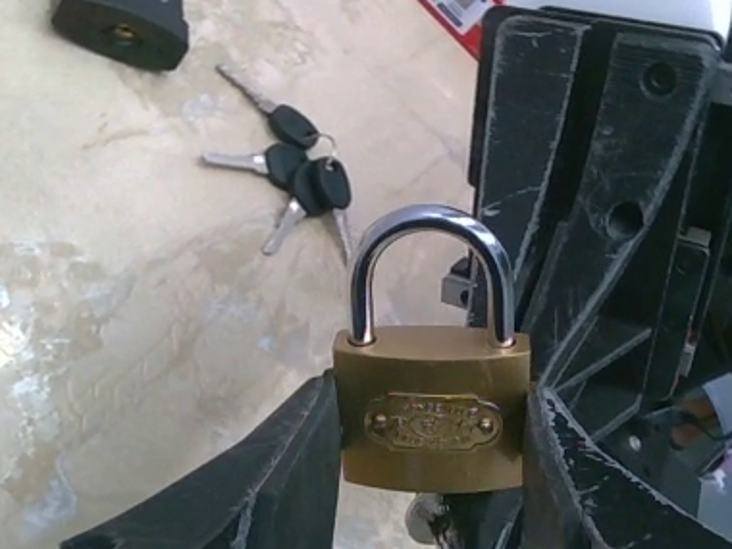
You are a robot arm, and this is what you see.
Planning a pinch grasp on the padlock at (430,395): how wide is it (cm)? A rough figure will do.
Something like 4 centimetres.
Give the 3D distance separating the key at (280,160) and the padlock at (430,395). Give it in cm. A rough figure will do.
Around 28 centimetres, point to point.
What length does the padlock at (430,395) have (cm)? A rough figure will do.
5 centimetres end to end.
Can you see whether the key at (280,160) or the padlock at (430,395) is farther from the camera?
The key is further.
